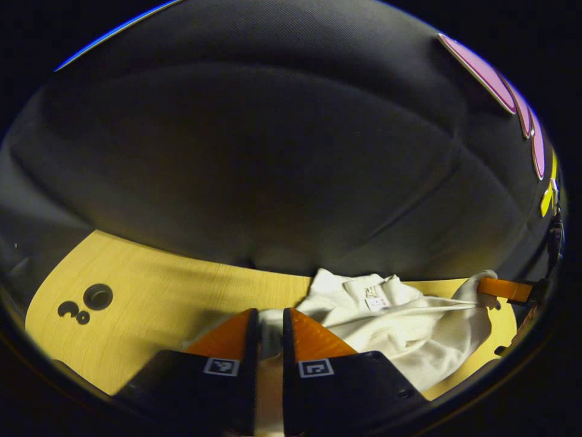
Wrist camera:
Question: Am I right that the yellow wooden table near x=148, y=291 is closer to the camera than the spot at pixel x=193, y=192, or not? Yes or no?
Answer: no

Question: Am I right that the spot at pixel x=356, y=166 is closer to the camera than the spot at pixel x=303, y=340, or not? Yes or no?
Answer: no

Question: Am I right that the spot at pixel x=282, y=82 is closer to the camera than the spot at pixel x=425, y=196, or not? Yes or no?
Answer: yes

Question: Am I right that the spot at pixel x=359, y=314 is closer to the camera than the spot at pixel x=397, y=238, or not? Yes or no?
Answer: no

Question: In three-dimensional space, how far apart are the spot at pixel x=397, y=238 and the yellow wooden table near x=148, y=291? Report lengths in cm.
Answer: Just about 31.1 cm.

